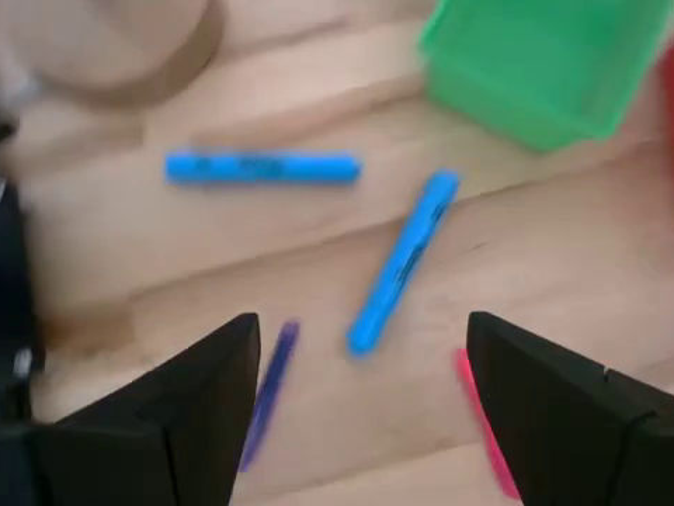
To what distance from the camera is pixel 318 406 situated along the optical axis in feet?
0.880

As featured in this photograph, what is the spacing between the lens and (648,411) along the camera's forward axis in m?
0.062

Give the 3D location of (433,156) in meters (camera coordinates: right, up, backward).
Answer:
(0.062, 0.062, -0.297)

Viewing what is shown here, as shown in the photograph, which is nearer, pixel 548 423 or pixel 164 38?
pixel 548 423

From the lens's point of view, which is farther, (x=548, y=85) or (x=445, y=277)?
(x=548, y=85)

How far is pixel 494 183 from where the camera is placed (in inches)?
11.56

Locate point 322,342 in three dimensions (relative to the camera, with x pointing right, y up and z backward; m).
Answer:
(-0.009, -0.054, -0.275)

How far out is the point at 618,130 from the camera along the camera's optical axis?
30.1cm

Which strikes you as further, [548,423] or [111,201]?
[111,201]

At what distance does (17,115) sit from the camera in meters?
0.304

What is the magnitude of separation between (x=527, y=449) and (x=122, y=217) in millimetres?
278

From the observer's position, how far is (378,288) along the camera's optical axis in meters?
0.267

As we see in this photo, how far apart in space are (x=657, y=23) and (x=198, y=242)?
0.959ft

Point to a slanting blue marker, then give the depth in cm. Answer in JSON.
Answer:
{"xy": [400, 267], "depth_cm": 26.8}

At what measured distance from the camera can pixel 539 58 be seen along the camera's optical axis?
309 mm

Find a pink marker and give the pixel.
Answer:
[483,420]

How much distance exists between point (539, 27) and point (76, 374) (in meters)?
0.379

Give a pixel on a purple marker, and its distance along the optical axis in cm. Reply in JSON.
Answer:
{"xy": [271, 373], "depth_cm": 27.0}

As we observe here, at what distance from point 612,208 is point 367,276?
16.2cm

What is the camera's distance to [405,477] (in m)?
0.260
